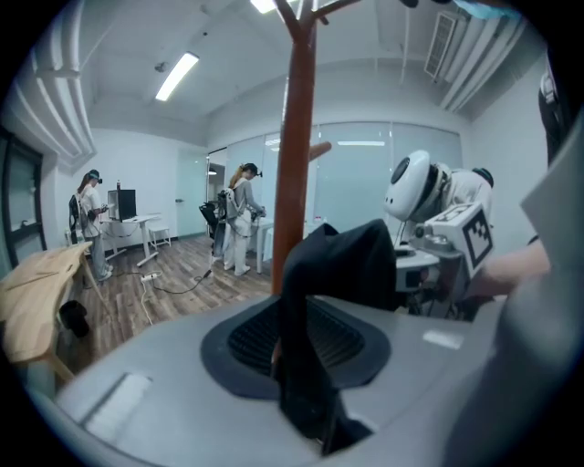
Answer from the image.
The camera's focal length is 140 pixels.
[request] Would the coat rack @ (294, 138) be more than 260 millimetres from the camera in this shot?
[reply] no
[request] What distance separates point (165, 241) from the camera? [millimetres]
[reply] roughly 2637 millimetres
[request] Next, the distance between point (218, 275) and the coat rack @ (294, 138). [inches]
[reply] roughly 88 inches
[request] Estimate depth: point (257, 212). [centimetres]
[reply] roughly 178 centimetres
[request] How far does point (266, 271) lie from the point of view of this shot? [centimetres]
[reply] roughly 215 centimetres
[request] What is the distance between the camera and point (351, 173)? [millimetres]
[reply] roughly 1905 millimetres
